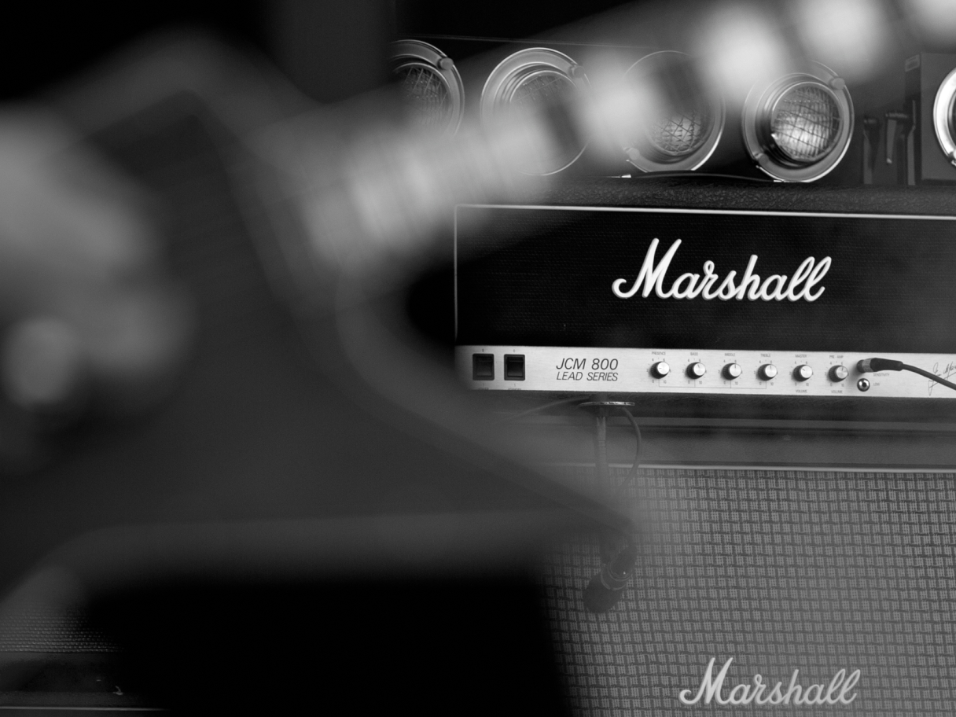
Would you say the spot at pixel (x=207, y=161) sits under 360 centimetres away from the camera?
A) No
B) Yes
B)
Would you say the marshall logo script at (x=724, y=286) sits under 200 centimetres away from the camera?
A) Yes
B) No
B)
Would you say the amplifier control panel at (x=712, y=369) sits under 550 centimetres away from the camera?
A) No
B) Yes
B)
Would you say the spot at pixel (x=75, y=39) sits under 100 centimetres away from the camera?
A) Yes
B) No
B)
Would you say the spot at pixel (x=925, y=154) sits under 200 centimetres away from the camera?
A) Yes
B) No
B)
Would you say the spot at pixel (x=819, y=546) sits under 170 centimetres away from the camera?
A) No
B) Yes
A)
